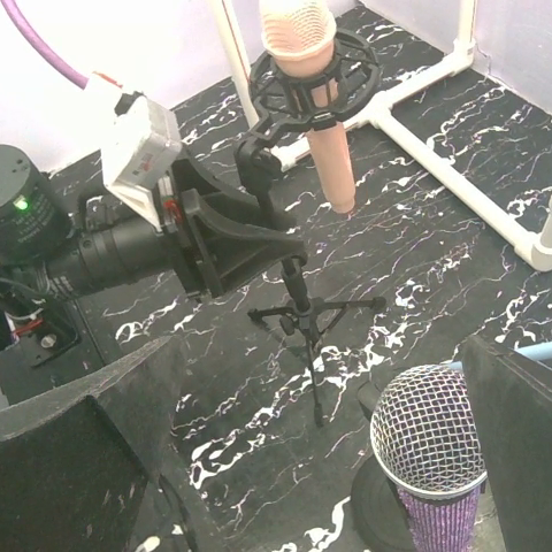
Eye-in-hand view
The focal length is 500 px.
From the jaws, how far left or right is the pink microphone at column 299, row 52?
Left: 1.5 centimetres.
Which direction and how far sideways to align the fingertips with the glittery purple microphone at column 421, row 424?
Right: 3.4 centimetres.
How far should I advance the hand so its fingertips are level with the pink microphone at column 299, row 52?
24.4 centimetres.
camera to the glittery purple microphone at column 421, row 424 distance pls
17.6 centimetres.
